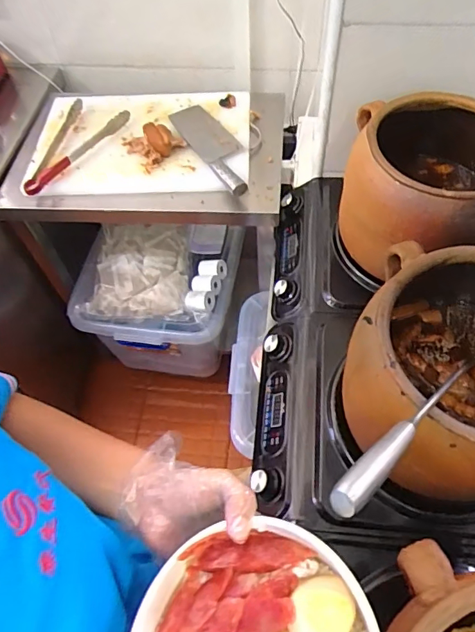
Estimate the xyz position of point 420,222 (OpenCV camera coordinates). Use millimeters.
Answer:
(254, -130, 628)

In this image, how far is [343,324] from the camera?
770mm

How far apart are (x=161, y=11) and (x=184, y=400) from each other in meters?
1.079

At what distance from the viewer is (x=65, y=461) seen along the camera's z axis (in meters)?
0.410

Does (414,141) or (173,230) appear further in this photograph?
(173,230)

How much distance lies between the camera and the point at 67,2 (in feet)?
3.308

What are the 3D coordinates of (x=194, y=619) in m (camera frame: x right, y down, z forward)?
(-0.028, 0.197, 0.313)

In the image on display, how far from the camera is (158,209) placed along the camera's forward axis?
3.026 ft

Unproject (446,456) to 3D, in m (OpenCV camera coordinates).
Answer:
(0.206, 0.138, 0.455)

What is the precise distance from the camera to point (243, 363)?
3.594 feet

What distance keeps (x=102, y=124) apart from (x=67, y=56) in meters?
0.263

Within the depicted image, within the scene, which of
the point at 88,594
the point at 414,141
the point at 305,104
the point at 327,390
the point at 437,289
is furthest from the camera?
the point at 305,104

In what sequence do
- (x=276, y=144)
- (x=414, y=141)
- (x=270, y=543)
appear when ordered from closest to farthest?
1. (x=270, y=543)
2. (x=414, y=141)
3. (x=276, y=144)

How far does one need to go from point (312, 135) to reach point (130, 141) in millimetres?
425

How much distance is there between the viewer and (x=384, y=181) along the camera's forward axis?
0.643 m

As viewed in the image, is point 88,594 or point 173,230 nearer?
point 88,594

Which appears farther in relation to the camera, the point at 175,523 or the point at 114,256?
the point at 114,256

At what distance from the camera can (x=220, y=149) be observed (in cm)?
97.4

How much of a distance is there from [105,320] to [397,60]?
840 mm

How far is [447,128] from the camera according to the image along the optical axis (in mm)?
733

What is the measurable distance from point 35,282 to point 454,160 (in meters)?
1.052

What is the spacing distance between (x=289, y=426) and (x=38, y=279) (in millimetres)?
866

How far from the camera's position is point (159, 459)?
1.245ft
